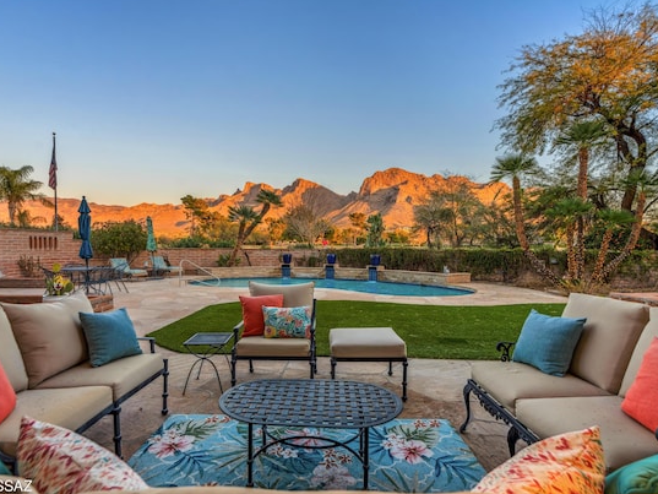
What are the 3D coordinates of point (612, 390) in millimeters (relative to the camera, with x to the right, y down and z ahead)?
(1779, 904, 2419)

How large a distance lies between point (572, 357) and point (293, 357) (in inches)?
88.5

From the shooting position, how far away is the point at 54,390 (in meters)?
2.33

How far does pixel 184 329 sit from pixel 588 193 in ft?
45.0

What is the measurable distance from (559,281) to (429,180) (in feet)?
52.8

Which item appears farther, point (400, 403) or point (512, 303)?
point (512, 303)

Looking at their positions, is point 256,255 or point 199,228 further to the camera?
point 199,228

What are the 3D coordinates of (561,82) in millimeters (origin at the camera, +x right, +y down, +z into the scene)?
(6778, -4792, 11196)

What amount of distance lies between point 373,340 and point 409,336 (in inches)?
87.6

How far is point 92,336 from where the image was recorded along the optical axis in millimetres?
2800

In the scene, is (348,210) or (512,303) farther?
(348,210)

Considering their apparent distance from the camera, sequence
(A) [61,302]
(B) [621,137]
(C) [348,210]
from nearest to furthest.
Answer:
1. (A) [61,302]
2. (B) [621,137]
3. (C) [348,210]

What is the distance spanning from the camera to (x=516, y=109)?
40.7 ft

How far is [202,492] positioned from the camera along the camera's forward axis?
0.63 metres

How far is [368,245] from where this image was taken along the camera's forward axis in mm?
19215

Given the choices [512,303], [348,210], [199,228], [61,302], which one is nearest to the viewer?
[61,302]

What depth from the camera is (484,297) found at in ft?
31.4

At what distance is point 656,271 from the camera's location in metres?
11.0

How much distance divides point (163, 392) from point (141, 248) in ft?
45.1

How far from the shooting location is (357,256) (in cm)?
1719

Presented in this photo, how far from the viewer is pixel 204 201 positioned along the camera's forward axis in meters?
28.9

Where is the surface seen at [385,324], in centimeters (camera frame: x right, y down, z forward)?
(94, 130, 635)

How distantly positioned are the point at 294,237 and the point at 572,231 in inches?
653
